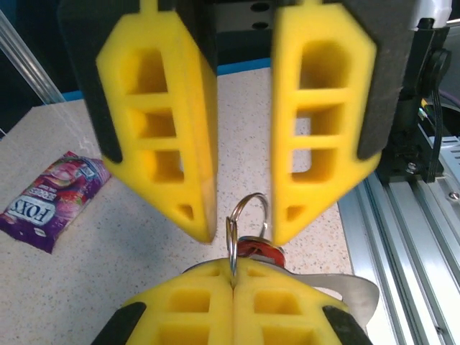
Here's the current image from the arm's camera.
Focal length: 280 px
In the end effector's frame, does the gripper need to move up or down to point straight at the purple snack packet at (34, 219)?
Down

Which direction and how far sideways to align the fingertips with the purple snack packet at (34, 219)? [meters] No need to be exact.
Left by 0.29 meters

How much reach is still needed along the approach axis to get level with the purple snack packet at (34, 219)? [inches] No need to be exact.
10 inches

